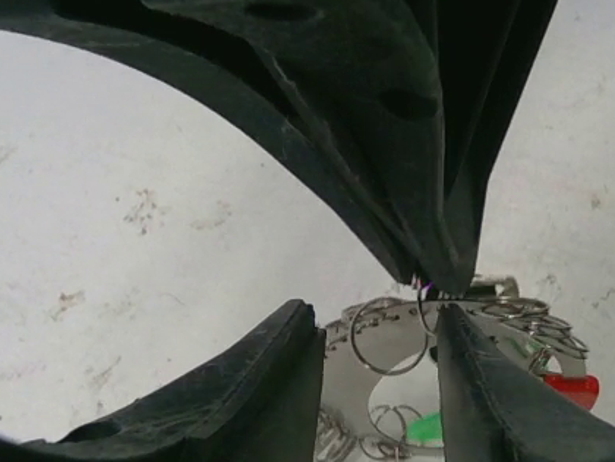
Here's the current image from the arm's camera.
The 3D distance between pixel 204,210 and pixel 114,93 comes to 6.2 in.
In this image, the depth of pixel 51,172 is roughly 17.8 in.
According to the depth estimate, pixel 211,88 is 4.1 in from the camera.
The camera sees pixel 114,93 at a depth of 19.4 in.
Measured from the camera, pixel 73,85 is 20.2 in away.
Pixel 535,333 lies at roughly 6.3 in from the camera.
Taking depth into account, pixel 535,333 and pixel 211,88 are 4.1 in apart.
